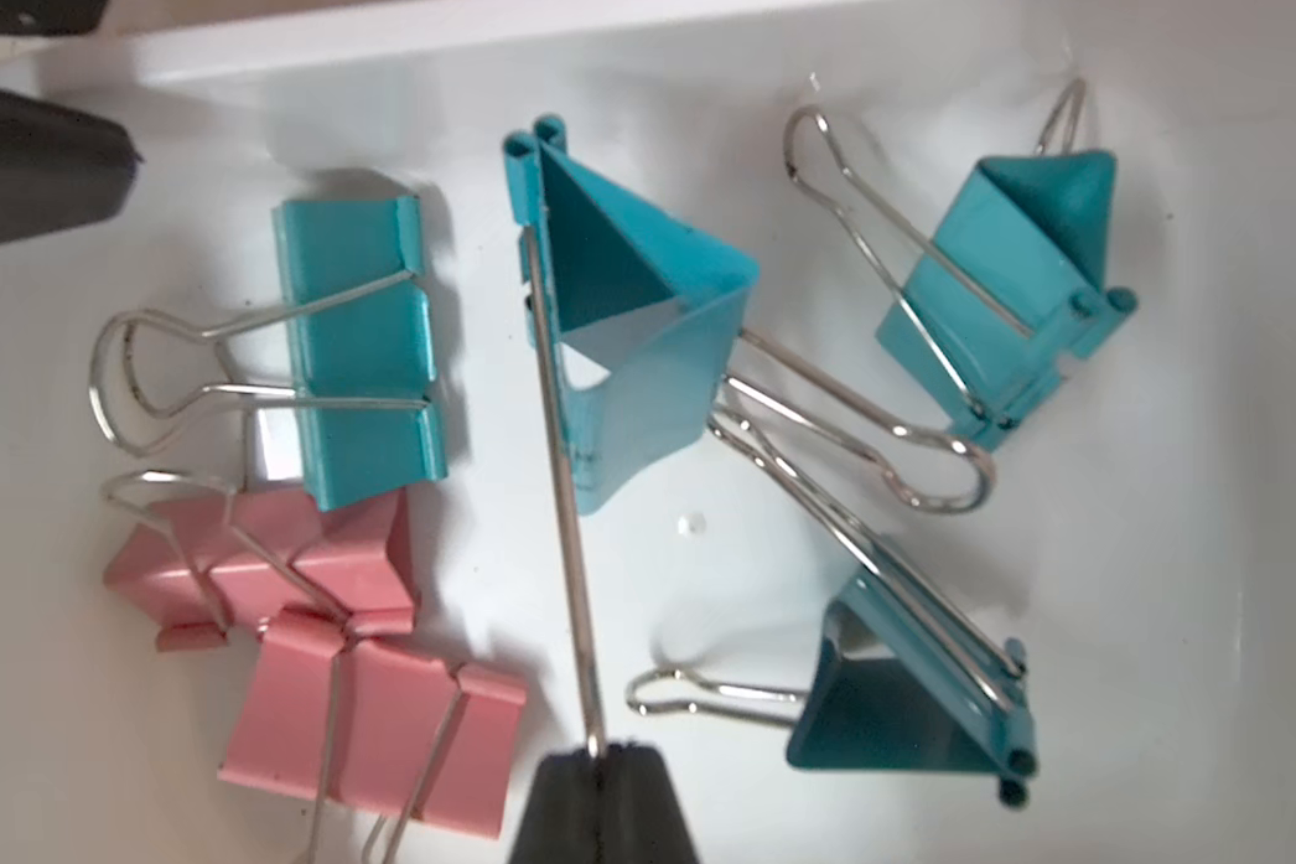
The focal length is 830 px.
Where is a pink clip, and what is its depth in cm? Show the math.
Position in the image: (398, 687)
Opposite edges: (248, 694), (513, 751)
Size in the image = √((513 - 248)² + (751 - 694)²) = 271 px
True size ≈ 5.0 cm
Depth = focal length · true size / size in the image = 830 · 5.0 / 271 = 15.3 cm
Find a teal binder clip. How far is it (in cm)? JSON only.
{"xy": [1009, 305], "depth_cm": 12.5}
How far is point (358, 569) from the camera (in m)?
0.151
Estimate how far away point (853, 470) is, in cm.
16.6
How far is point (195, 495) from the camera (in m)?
0.166
